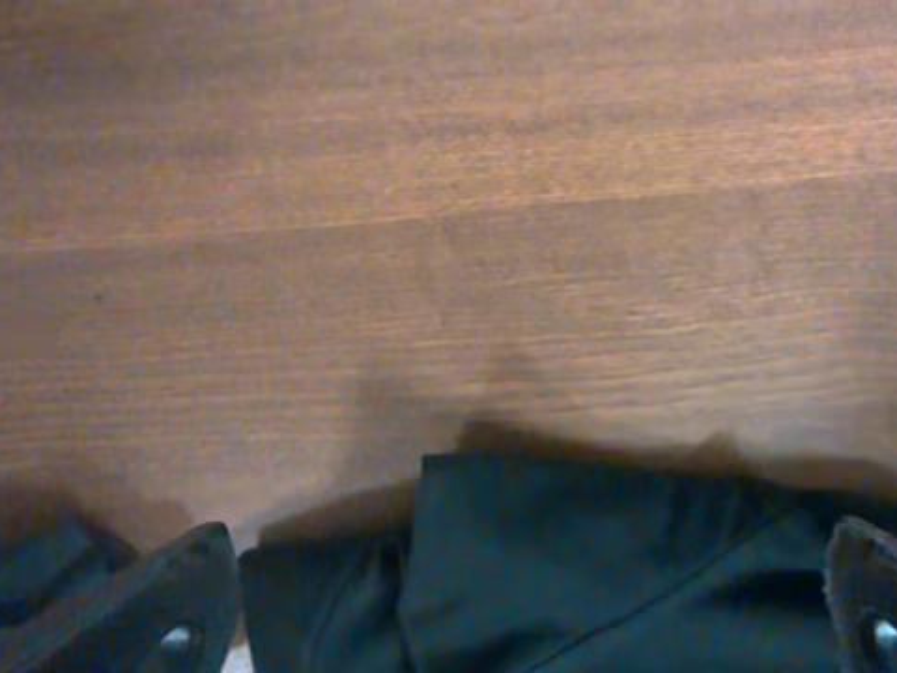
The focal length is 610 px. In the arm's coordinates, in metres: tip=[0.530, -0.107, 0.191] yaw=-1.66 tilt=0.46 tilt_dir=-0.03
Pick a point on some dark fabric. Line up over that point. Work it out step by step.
Dark fabric: at (578, 567)
Spot straight below the gripper: (545, 409)
Offset right in the image ≈ 0.015 m
Offset up in the image ≈ -0.062 m
Image right, in the arm's axes = (cos(yaw), sin(yaw)) = (cos(-1.66), sin(-1.66)) = (-0.089, -0.996)
Image up, in the arm's axes = (-sin(yaw), cos(yaw)) = (0.996, -0.089)
Move = offset right × image right + offset up × image up = 0.015 × (-0.089, -0.996) + (-0.062) × (0.996, -0.089) = (-0.063, -0.009) m
Target = tip + move = (0.530, -0.107) + (-0.063, -0.009) = (0.467, -0.116) m
Length of the move = √((-0.063)² + (-0.009)²) = 0.064 m
Lined up already (within 0.02 m)? 0.064 ≥ 0.02, so no
